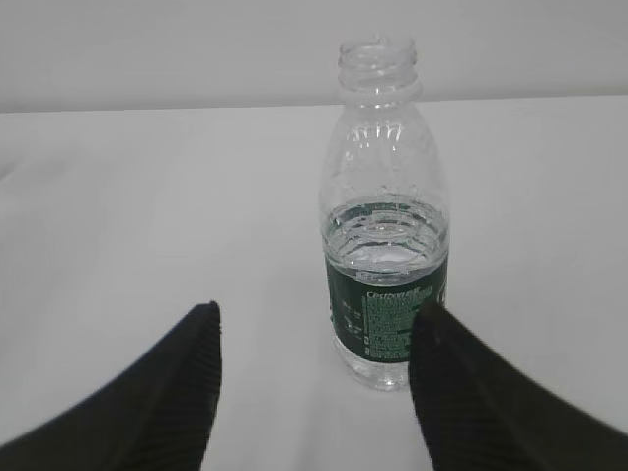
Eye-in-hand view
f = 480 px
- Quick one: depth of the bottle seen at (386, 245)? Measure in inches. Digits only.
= 8.2
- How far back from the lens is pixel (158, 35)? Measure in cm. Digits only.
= 53.9
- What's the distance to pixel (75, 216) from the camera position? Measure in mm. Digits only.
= 419
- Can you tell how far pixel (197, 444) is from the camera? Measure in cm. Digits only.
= 9.7
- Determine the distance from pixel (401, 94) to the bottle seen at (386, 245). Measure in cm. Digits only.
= 6.3
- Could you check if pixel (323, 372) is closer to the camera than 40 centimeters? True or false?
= true
